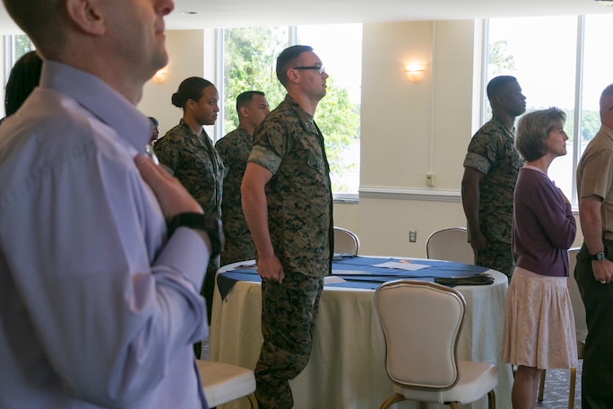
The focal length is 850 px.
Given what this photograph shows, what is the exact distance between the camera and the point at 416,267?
4.73 metres

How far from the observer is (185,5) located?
8.98m

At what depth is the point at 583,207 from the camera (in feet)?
13.2

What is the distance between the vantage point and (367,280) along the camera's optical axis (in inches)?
171

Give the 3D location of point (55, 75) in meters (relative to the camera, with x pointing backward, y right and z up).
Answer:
(-1.15, -0.34, 0.17)

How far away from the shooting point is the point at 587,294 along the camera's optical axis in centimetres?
415

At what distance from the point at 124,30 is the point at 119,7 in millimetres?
31

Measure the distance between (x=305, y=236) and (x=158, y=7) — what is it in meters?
2.50

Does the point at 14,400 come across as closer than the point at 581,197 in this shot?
Yes

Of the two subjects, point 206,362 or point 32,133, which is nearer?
point 32,133

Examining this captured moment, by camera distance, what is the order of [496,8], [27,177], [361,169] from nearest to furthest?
1. [27,177]
2. [496,8]
3. [361,169]

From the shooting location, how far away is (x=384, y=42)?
388 inches

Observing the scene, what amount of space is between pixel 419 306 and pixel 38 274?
2630mm

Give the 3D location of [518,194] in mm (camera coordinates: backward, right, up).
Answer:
(-3799, 964, 47)

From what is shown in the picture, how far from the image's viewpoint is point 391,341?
142 inches

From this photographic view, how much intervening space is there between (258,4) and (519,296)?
18.9ft

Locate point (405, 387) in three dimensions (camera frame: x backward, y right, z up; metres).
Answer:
(-3.64, 0.43, -0.80)

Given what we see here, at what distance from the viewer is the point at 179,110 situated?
1104cm

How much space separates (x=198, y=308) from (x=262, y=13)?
8515 mm

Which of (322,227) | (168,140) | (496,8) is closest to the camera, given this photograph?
(322,227)

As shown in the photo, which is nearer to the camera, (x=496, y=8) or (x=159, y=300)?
(x=159, y=300)

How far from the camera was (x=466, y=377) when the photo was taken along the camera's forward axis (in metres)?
3.66

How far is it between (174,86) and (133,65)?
10.3m
